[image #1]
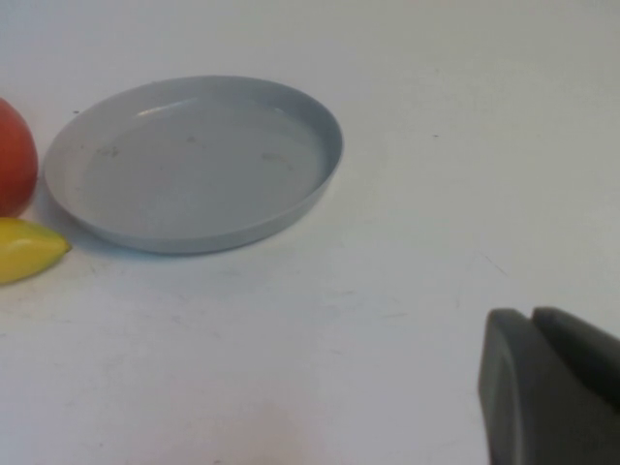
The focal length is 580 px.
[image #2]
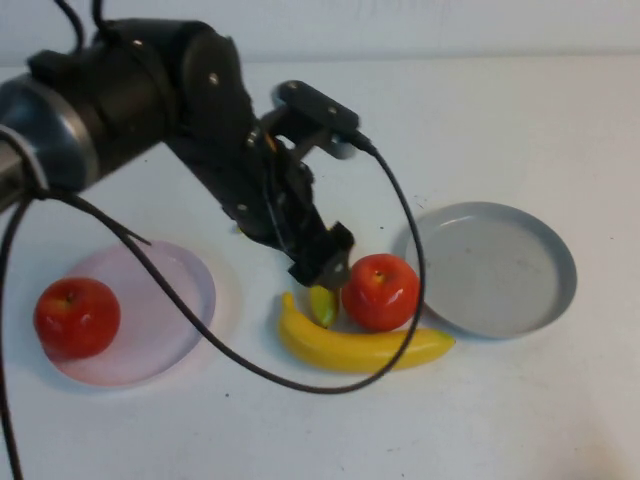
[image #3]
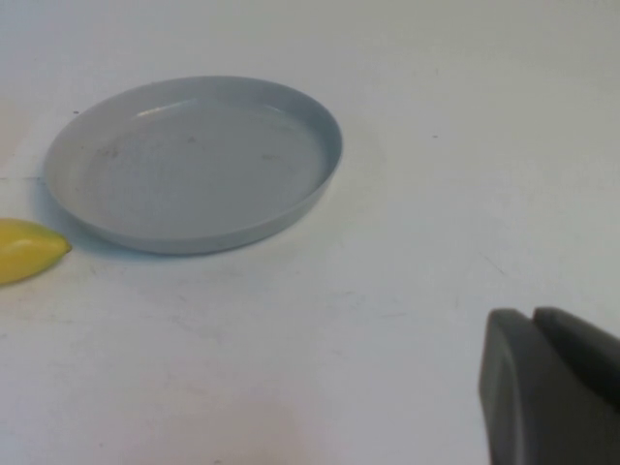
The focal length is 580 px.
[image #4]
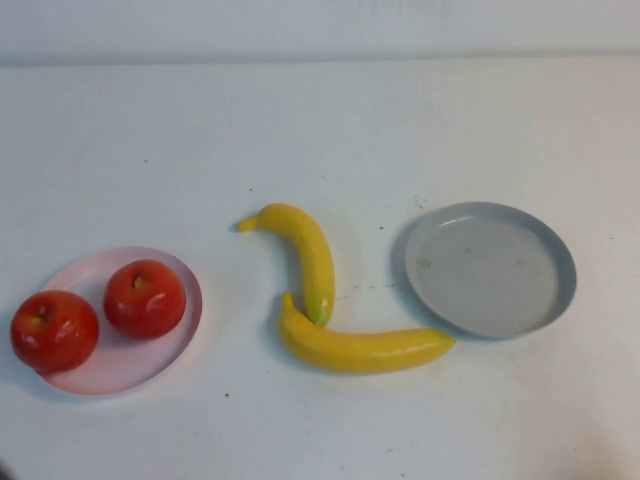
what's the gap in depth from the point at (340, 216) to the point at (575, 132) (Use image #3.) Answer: around 6.6 cm
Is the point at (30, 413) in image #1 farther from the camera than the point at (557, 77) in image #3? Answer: nope
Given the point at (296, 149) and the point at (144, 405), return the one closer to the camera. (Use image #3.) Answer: the point at (144, 405)
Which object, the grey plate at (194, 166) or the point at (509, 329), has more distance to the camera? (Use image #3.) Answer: the grey plate at (194, 166)
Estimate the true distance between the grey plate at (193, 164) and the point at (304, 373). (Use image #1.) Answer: around 17.6 cm
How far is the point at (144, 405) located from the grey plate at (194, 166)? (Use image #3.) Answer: around 17.5 cm
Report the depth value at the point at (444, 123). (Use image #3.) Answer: around 42.0 cm
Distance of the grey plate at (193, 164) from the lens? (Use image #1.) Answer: around 38.1 cm
